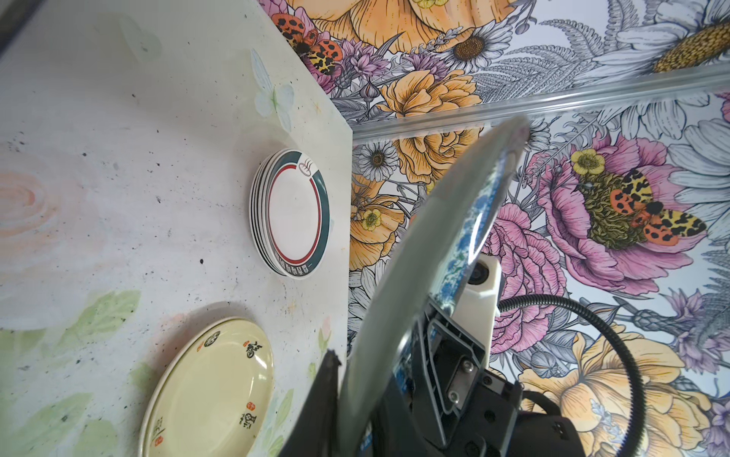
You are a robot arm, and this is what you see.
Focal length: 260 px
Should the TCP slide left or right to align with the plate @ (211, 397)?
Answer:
Left
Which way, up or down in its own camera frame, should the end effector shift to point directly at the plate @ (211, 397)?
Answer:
Down
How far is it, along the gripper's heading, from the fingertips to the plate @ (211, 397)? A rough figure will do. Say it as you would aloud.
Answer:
Eleven centimetres
